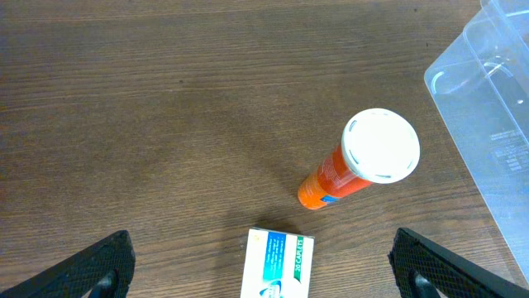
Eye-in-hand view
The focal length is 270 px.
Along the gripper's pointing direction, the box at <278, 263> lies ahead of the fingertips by 7.1 cm.
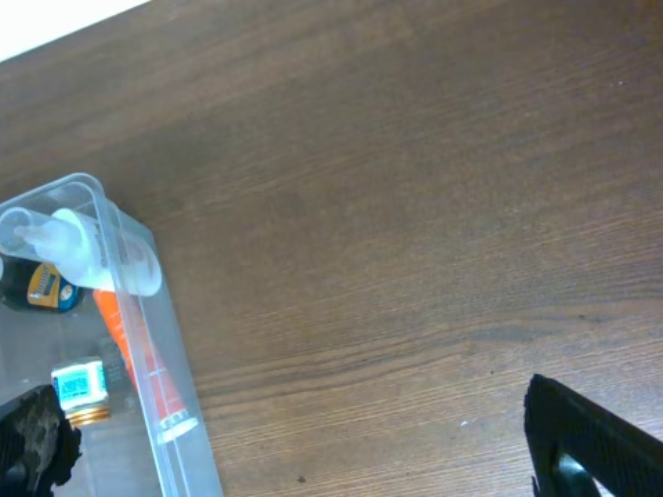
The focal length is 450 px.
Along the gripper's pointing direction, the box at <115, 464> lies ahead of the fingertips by 19.0 cm.
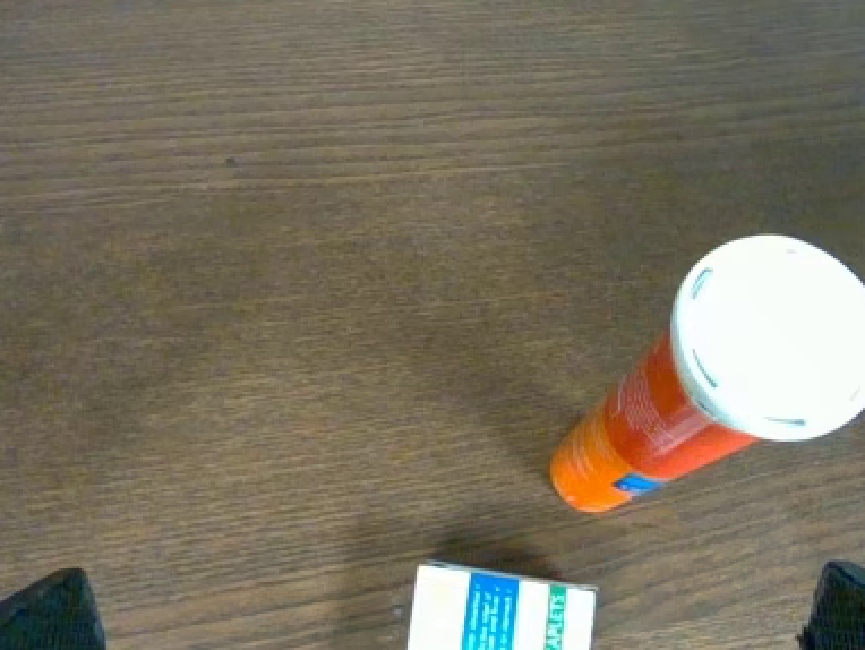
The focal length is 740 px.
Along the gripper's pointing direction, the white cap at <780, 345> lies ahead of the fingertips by 3.4 cm.
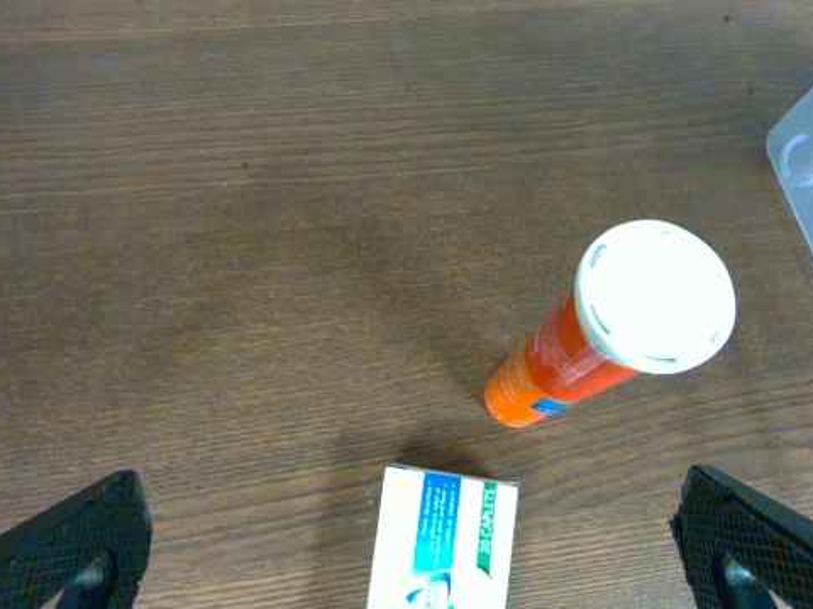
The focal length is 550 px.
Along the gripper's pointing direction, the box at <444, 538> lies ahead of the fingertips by 7.0 cm.
